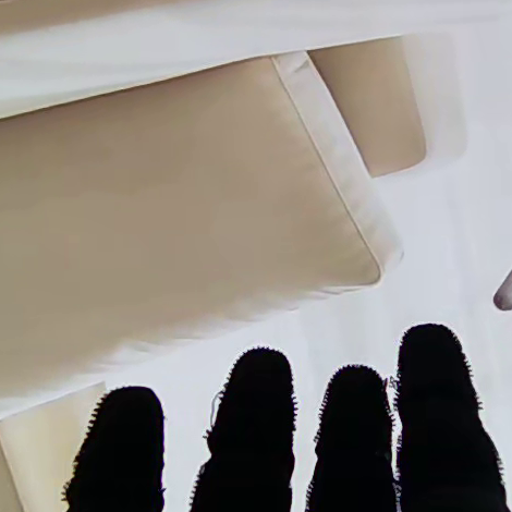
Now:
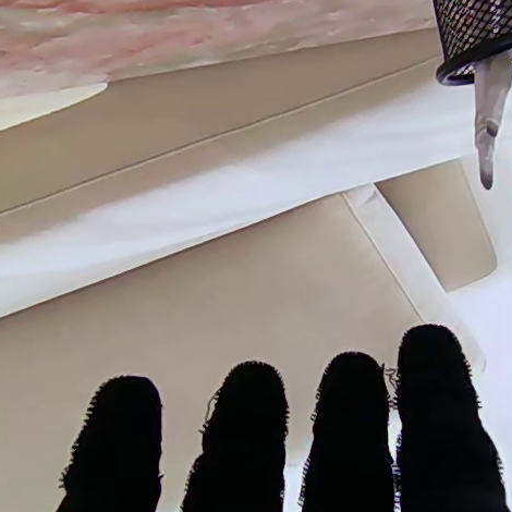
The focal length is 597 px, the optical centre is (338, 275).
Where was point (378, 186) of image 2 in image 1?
[311, 55]
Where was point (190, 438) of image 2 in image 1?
[88, 301]
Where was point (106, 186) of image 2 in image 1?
[0, 12]
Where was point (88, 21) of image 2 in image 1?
out of view
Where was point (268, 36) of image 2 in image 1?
out of view
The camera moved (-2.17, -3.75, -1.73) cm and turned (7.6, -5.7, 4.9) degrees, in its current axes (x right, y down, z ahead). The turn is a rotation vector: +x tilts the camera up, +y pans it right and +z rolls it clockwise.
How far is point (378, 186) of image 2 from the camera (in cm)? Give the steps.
Match in image 1: (311, 55)
Lens distortion: small
Corrected for the turn = (311, 55) rotated by (-7.6, 5.7, -4.9) degrees = (356, 142)
Parallax in y = 142 - 186 = -44 px
Pixels from centre = 142 - 275 = -133 px
Depth = (focal length * move down - pixels from centre * move ahead) / parallax = (597 * (-3.75) - (-133) * (-1.73)) / (-44) = (-2238.75 - 230.09) / (-44) = -2468.84 / (-44) = 56.1 cm
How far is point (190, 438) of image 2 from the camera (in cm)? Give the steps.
Match in image 1: (88, 301)
Lens distortion: small
Corrected for the turn = (88, 301) rotated by (-7.6, 5.7, -4.9) degrees = (158, 397)
Parallax in y = 397 - 438 = -41 px
Pixels from centre = 397 - 275 = 122 px
Depth = (focal length * move down - pixels from centre * move ahead) / parallax = (597 * (-3.75) - 122 * (-1.73)) / (-41) = (-2238.75 - (-211.06)) / (-41) = -2027.69 / (-41) = 49.5 cm
